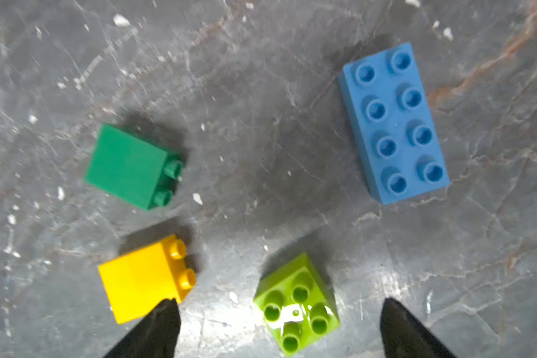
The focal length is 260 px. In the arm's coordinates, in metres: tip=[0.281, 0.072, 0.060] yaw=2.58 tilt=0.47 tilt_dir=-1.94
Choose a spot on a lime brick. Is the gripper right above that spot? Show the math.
Lime brick: at (297, 306)
Where the gripper would land: (290, 274)
Gap right in the image: about 0.003 m
Gap up in the image: about -0.014 m
Image right, in the arm's axes = (cos(yaw), sin(yaw)) = (cos(2.58), sin(2.58)) = (-0.846, 0.533)
Image up, in the arm's axes = (-sin(yaw), cos(yaw)) = (-0.533, -0.846)
Move = gap right * image right + gap up * image up = 0.003 * (-0.846, 0.533) + (-0.014) * (-0.533, -0.846) = (0.005, 0.013) m
Goal = tip + move = (0.281, 0.072) + (0.005, 0.013) = (0.286, 0.085) m
Length of the move = sqrt(0.005^2 + 0.013^2) = 0.014 m
Lined up (within 0.02 m)? 0.014 < 0.02, so yes
